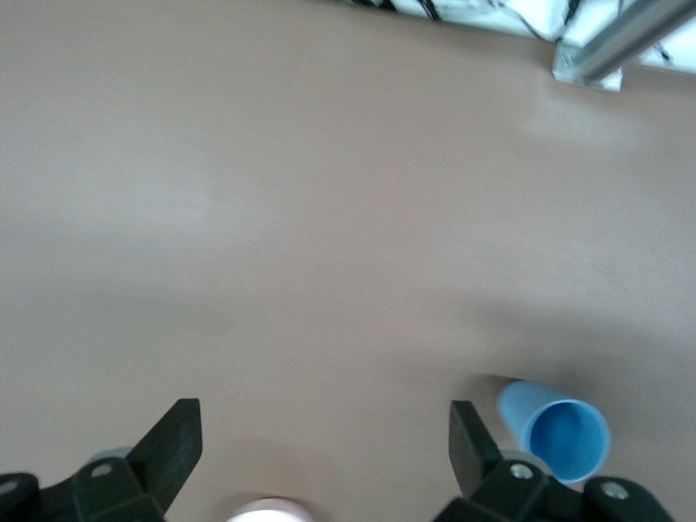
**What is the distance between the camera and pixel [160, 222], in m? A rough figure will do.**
Approximately 0.49 meters

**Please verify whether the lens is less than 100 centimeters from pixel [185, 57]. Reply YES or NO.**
YES

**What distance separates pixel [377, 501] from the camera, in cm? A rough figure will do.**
Approximately 50 centimeters

